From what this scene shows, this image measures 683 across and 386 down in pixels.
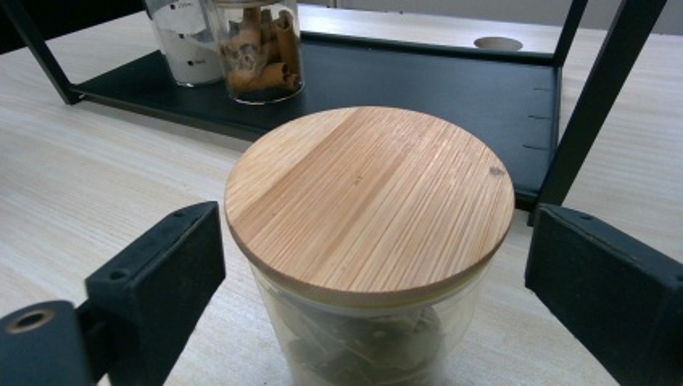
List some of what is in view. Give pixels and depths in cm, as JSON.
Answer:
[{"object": "black rack", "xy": [450, 89], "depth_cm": 33.9}, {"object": "wooden lid", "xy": [369, 197], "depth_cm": 10.8}]

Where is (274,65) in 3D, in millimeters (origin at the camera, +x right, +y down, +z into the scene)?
(-60, -118, 317)

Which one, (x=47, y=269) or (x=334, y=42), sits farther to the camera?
(x=334, y=42)

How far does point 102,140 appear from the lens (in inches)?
12.22

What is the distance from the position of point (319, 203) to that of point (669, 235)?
215mm

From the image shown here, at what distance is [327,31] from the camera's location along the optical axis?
1.719 ft

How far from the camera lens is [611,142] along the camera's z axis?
0.866 feet

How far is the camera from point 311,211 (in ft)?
0.34

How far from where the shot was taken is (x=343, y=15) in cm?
58.1

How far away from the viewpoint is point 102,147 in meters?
0.30

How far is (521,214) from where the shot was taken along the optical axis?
21.9 centimetres

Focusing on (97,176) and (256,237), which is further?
(97,176)

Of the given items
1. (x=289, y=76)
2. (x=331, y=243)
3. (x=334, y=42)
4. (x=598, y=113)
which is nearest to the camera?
(x=331, y=243)

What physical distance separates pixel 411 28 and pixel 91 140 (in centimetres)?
43.2

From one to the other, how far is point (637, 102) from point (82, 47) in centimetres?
68.7

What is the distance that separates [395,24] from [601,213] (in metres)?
0.42

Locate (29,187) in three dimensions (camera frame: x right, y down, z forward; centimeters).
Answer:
(-23.5, -0.6, 26.3)

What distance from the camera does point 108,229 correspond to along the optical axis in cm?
22.5
